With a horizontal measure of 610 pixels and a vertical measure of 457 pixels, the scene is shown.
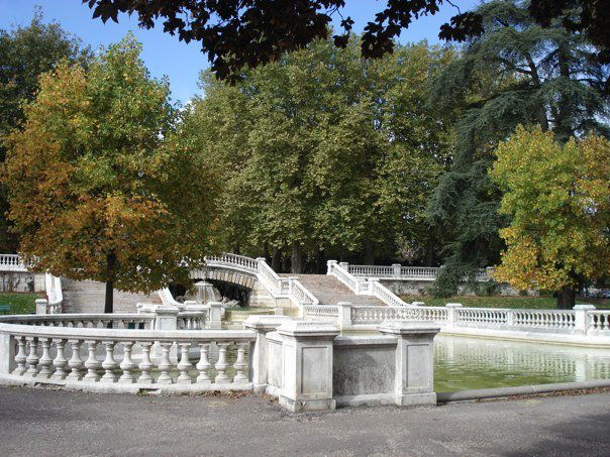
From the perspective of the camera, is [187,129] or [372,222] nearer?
[187,129]

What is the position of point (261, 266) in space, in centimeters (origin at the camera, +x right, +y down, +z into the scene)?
(-273, 239, 3956)

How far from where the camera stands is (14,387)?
9.35 m

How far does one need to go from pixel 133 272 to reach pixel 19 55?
25886mm

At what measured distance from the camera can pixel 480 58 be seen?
3331 centimetres

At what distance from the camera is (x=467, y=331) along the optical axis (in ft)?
84.6

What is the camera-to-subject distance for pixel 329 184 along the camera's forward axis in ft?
130

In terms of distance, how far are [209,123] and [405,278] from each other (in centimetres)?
1700

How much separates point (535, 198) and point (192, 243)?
14.0 metres

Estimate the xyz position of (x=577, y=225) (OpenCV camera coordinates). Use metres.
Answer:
(10.44, -0.12, 24.41)

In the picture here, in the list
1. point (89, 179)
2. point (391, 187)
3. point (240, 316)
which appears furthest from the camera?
point (391, 187)

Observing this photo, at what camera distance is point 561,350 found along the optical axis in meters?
20.1

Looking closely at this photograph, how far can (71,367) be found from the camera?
32.3 ft

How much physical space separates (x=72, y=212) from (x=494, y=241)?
937 inches

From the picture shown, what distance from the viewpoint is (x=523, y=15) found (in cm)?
3288

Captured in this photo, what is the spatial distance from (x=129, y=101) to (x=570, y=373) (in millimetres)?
13655

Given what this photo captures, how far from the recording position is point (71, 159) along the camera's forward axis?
60.5 feet

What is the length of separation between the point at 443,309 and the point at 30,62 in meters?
28.4

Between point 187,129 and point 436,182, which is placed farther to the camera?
point 436,182

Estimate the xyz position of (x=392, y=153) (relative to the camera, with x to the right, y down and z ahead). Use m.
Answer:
(5.55, -4.74, 40.41)

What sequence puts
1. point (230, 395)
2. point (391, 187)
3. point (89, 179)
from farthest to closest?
point (391, 187)
point (89, 179)
point (230, 395)

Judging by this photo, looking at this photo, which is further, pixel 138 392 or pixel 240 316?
pixel 240 316

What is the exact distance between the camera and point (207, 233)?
1892 centimetres
